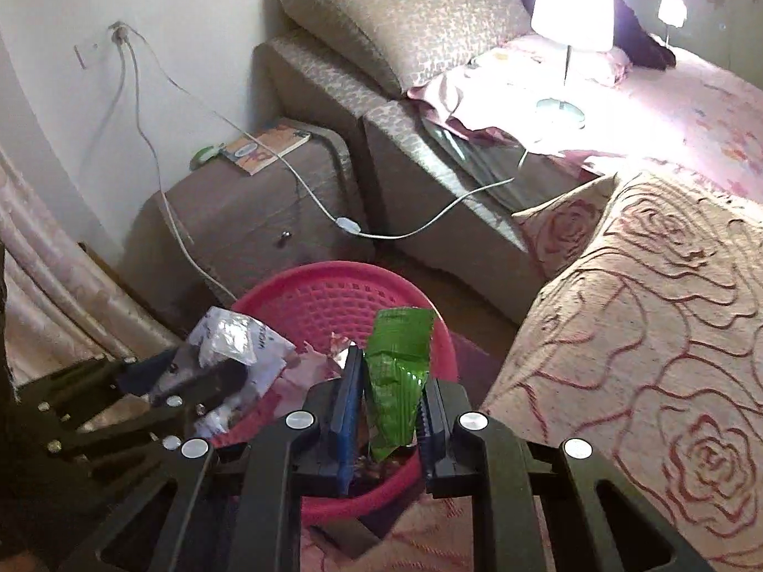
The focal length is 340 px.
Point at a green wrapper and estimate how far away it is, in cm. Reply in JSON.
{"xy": [397, 356], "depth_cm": 10.5}
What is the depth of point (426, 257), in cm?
90.9
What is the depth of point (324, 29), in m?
0.716
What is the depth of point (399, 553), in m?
0.099
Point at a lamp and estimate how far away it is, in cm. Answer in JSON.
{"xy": [582, 23], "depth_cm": 40.2}
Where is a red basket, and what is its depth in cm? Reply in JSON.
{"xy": [308, 303], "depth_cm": 30.9}
